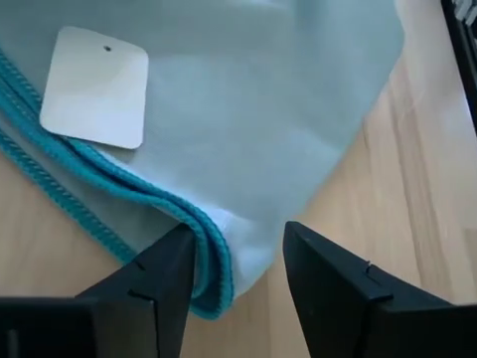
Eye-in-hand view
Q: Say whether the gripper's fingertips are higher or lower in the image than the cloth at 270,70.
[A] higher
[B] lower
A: B
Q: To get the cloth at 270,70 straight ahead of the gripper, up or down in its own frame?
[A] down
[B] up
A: B
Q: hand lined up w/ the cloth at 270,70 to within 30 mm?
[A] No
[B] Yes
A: A
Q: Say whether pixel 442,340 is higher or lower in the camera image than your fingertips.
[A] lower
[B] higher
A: A
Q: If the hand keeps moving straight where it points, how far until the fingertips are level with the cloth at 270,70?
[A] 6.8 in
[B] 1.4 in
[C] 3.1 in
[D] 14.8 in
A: C
